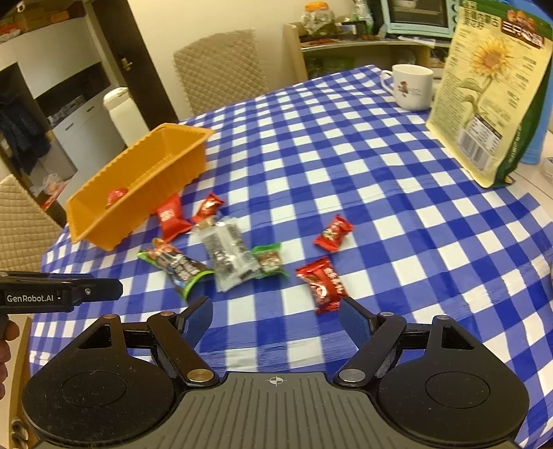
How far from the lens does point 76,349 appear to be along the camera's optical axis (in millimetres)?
55

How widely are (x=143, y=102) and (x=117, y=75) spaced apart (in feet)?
1.747

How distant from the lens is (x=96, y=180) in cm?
41.7

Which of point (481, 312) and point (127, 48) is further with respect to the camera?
point (127, 48)

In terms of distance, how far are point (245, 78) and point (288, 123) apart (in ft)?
2.833

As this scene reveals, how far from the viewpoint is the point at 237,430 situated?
40 millimetres

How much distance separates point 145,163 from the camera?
0.476 meters

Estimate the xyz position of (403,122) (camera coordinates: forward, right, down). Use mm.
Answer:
(386, 228, -208)

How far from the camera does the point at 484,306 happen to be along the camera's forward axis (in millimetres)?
172

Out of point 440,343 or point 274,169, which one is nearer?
point 440,343

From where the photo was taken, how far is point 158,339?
0.072m

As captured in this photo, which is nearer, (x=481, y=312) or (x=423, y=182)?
(x=481, y=312)

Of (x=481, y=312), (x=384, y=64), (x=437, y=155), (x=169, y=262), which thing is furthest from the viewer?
(x=384, y=64)

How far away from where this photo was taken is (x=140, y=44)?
2049 mm

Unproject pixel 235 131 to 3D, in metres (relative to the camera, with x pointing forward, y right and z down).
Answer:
(0.493, -0.082, -0.220)

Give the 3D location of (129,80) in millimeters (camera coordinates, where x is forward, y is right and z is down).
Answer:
(2368, -1803, -1949)

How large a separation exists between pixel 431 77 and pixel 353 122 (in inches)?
7.49

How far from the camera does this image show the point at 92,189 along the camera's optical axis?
41.5 centimetres

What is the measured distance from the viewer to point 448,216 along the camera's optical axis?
9.66 inches

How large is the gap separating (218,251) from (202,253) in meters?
0.041

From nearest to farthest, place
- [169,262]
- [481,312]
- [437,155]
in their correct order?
[481,312] → [169,262] → [437,155]

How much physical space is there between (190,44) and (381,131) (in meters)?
1.114

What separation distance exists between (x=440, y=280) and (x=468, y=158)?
8.07 inches
